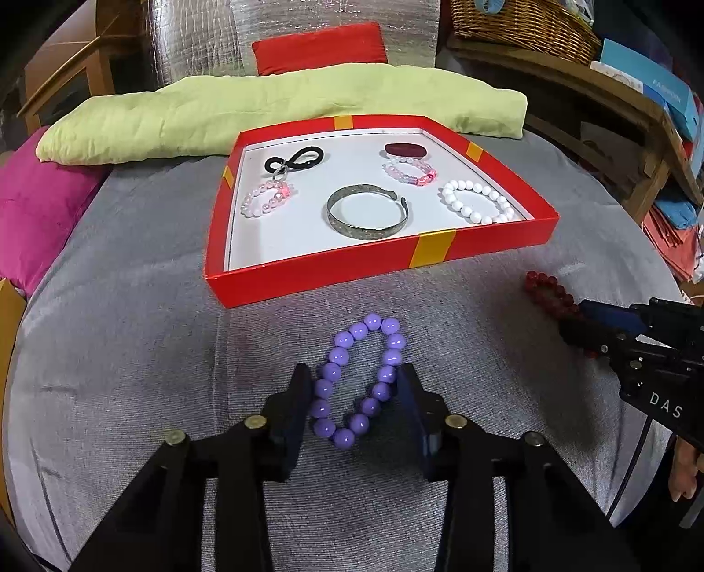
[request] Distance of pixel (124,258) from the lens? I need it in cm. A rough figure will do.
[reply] 19 cm
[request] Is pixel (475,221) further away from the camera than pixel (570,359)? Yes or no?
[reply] yes
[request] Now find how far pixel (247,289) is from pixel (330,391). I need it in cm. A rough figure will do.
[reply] 7 cm
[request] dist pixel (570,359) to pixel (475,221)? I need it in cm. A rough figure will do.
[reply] 13 cm
